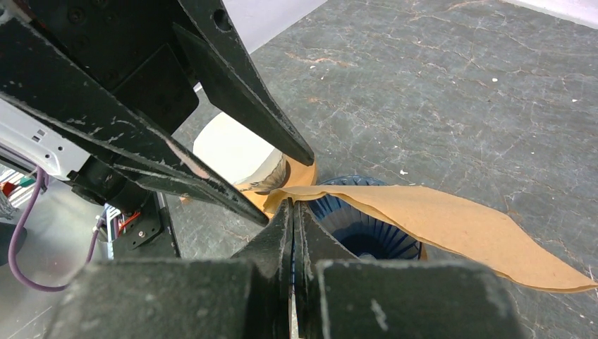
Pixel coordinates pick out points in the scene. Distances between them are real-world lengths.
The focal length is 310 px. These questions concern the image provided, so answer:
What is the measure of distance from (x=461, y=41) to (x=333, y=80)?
22.5cm

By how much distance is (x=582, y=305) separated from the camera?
0.935 ft

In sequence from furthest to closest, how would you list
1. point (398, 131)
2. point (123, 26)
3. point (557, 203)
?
point (398, 131), point (557, 203), point (123, 26)

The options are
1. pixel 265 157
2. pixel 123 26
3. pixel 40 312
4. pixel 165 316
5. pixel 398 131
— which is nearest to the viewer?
pixel 165 316

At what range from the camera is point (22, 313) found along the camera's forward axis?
1.783ft

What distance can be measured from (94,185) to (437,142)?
52.0 centimetres

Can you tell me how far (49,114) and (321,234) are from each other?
0.096 meters

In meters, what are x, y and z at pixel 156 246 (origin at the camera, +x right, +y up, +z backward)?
(-0.238, -0.129, -0.513)

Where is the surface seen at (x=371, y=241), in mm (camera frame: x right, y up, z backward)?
(61, -59, -251)

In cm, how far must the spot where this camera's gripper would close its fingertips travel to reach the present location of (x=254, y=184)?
16.5

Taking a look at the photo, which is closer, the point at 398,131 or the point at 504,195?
the point at 504,195

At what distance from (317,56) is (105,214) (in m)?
0.538

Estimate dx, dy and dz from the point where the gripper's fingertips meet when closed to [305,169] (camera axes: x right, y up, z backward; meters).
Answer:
(0.011, 0.018, -0.217)

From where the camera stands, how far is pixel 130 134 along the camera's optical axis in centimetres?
11.5

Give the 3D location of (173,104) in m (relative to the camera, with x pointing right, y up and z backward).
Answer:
(-0.068, 0.036, -0.166)

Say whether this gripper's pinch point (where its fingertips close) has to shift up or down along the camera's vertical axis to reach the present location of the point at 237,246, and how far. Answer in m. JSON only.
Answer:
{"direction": "down", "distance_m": 0.098}

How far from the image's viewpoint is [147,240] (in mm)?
520

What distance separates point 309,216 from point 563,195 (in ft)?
1.209

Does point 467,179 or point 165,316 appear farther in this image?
point 467,179

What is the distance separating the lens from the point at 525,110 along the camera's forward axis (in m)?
0.408

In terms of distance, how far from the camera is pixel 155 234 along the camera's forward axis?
520mm

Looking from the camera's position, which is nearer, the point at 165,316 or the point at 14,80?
the point at 165,316

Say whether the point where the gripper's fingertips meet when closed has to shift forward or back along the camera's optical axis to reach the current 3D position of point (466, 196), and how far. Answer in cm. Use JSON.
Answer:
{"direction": "forward", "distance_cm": 22.6}

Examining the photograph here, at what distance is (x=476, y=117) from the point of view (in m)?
0.429

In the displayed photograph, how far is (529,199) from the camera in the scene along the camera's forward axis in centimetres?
34.8

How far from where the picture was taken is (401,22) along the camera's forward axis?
0.598 metres

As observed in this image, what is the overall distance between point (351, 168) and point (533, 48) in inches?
12.97
